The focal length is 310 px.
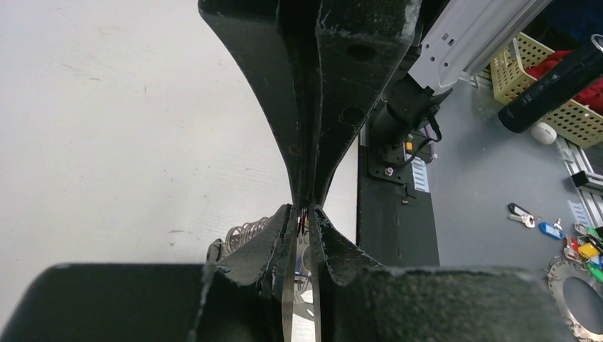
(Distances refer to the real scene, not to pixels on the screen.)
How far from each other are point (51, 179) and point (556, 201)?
2.742 ft

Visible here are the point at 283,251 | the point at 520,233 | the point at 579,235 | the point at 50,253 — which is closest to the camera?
the point at 283,251

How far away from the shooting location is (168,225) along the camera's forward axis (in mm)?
371

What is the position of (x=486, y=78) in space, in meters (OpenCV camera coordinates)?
(0.453, -0.239, 0.768)

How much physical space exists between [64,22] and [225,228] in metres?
0.422

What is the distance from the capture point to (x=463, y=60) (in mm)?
402

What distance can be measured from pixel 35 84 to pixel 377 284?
0.550 m

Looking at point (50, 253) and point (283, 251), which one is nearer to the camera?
point (283, 251)

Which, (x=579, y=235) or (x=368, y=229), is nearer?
(x=368, y=229)

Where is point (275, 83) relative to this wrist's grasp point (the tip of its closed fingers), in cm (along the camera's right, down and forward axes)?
(-0.8, -4.8, -4.7)

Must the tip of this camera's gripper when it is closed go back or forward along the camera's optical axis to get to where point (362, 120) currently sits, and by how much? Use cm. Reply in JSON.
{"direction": "back", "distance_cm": 3.9}

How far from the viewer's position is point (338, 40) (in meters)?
0.075

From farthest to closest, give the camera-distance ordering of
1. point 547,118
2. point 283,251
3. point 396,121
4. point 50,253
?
point 547,118
point 396,121
point 50,253
point 283,251

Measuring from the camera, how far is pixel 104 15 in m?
0.511

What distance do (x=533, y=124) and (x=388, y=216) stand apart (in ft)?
1.500

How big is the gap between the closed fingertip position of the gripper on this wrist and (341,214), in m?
0.306

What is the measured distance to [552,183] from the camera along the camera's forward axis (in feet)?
2.074

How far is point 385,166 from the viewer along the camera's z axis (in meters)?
0.512

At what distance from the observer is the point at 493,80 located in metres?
0.751

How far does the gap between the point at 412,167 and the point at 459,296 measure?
0.534 meters

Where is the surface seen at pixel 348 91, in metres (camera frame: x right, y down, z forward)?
(0.014, -0.026, 0.097)

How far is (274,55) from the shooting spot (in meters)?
0.090

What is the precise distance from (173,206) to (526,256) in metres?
0.560

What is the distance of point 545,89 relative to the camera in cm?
60.6

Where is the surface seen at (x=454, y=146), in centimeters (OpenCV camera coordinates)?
(29.1, -5.2, 60.1)

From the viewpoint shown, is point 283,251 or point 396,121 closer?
point 283,251

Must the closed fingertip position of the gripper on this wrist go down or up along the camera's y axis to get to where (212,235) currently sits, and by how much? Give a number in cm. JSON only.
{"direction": "down", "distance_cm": 5.8}
